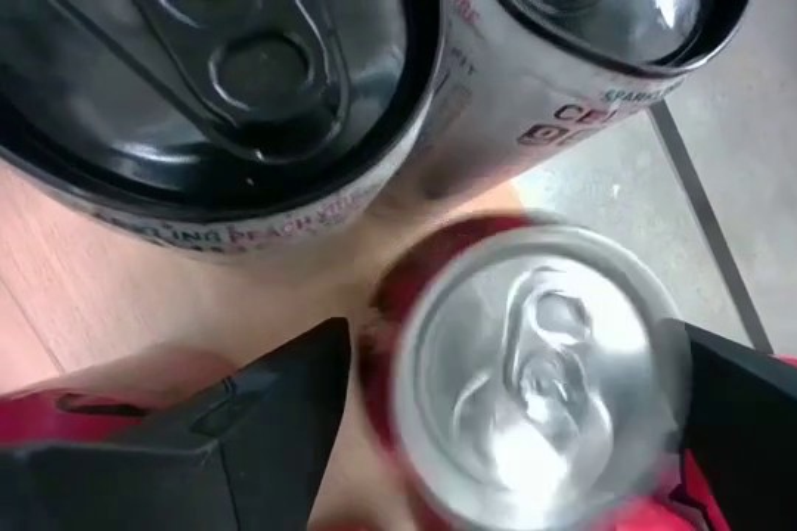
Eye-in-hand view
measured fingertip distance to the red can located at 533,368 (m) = 0.034
